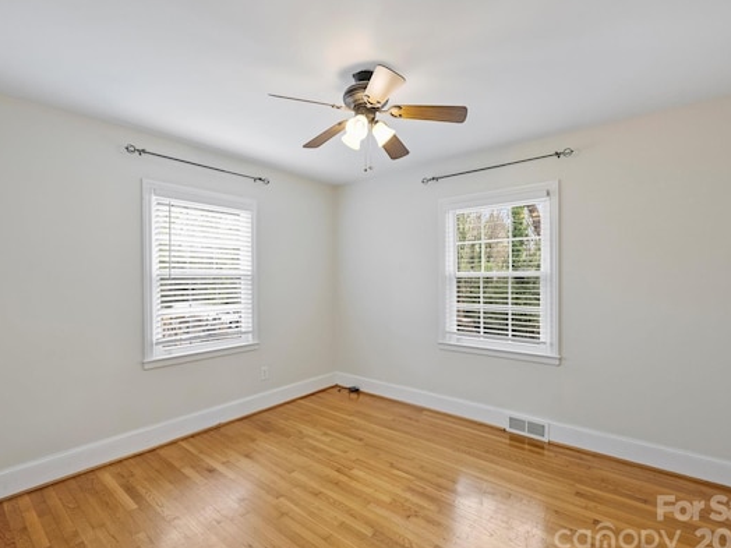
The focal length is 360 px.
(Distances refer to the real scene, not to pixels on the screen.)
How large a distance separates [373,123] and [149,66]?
1.31 metres

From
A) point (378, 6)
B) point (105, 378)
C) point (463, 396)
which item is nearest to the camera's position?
point (378, 6)

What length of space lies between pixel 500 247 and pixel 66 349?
361 cm

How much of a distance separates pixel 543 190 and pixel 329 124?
1.89m

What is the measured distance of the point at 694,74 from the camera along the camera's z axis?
220 centimetres

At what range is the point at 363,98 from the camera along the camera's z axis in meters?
2.07

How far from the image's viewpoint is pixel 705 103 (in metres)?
2.53

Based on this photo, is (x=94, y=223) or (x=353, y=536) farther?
(x=94, y=223)

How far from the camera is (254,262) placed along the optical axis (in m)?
3.72

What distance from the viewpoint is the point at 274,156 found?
11.6 ft

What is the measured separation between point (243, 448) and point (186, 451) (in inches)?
17.9

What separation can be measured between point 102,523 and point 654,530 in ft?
10.2

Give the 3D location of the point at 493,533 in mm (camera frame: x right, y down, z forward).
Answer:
(691, 1412, 1948)

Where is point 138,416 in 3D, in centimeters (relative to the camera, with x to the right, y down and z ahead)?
(-185, 116, 284)

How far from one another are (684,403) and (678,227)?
1.24 m

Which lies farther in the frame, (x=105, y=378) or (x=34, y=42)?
(x=105, y=378)

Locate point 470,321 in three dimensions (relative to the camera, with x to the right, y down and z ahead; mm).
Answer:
(1040, 475, 3584)

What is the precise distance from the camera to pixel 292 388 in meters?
4.07

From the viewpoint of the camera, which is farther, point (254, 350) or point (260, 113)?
point (254, 350)

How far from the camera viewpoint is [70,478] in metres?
2.40

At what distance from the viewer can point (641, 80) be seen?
7.37 feet

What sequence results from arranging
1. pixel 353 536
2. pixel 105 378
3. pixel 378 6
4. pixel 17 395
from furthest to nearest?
pixel 105 378
pixel 17 395
pixel 353 536
pixel 378 6

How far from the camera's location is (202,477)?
2463 mm
